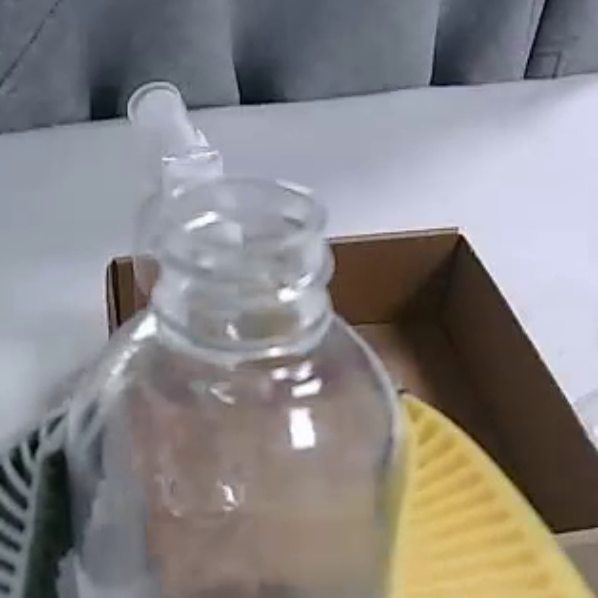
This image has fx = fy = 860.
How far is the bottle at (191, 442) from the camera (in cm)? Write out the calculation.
Physical size ≈ 4.1 cm
Edges: (67, 442), (398, 442)
Size in the image = 398 - 67 = 331 px
Depth = focal length * physical size / size in the image = 860 * 4.1 / 331 = 10.7 cm
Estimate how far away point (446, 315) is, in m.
0.37
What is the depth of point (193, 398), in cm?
10.1
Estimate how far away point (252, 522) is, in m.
0.10
